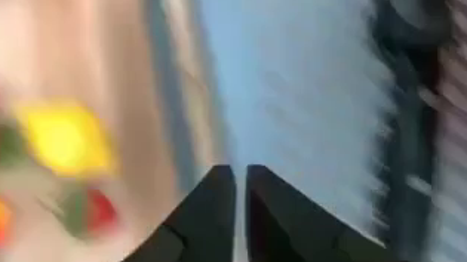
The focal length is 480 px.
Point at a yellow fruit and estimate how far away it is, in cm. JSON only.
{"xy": [67, 139], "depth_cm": 28.3}
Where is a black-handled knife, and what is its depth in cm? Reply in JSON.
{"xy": [412, 19], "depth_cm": 20.6}
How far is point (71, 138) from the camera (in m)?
0.284
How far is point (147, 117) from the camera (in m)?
0.328
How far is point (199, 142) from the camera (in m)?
0.333
